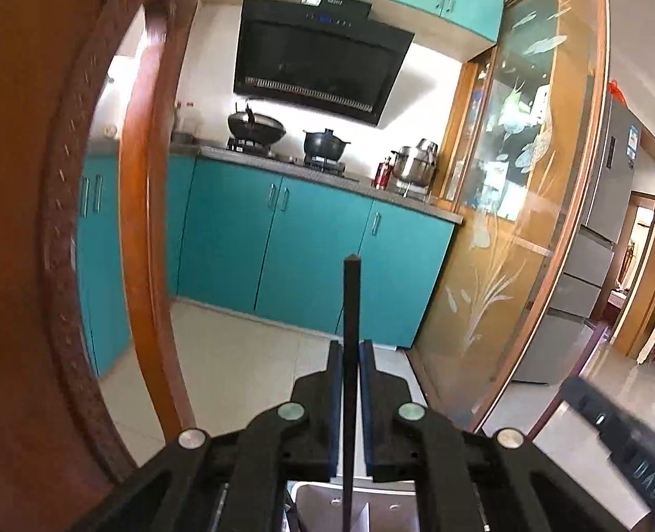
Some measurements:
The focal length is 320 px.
Let me know the depth of the point at [354, 121].
1) 10.1 ft 2) 5.5 ft
=> 2
How much is the distance from the point at [529, 156] to the point at [495, 234]?
1) 0.7 ft 2) 1.1 ft
=> 2
Range to the point at [271, 93]?
1) 5.1 ft 2) 8.3 ft
=> 1
Can you see whether the point at [235, 192] or the point at [495, 234] is farther from the camera?
1) the point at [235, 192] 2) the point at [495, 234]
=> 1
